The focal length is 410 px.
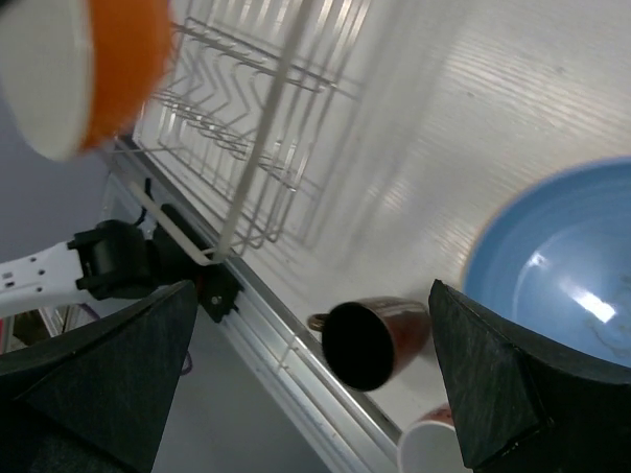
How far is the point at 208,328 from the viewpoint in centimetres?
57.2

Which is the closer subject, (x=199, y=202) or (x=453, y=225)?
(x=453, y=225)

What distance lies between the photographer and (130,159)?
2.288 ft

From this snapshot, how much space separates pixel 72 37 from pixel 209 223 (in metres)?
0.409

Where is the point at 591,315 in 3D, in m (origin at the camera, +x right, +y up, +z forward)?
(0.178, -0.051, 0.257)

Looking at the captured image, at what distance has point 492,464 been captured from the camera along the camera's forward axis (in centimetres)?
9.0

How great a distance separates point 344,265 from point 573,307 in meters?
0.206

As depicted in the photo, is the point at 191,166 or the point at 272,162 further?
the point at 191,166

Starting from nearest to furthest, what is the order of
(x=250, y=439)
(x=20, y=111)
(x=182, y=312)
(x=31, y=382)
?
(x=31, y=382) → (x=182, y=312) → (x=20, y=111) → (x=250, y=439)

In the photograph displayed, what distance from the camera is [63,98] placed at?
17.2 centimetres

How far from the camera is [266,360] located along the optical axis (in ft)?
1.620

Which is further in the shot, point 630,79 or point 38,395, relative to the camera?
point 630,79

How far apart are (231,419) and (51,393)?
0.526 m

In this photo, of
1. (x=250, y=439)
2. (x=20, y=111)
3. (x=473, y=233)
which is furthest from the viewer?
(x=250, y=439)

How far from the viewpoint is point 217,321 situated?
0.542 metres

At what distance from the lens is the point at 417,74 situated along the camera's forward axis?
13.77 inches

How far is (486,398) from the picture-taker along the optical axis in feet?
0.307

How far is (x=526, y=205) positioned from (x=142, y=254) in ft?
1.338

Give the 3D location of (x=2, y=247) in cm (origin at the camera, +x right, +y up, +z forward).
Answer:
(-53.2, -2.0, 70.1)

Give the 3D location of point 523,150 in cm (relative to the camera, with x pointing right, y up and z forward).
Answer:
(15.3, 6.3, 29.7)

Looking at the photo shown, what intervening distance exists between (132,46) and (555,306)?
288 mm

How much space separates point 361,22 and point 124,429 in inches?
15.28

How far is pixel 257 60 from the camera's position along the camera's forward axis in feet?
1.571
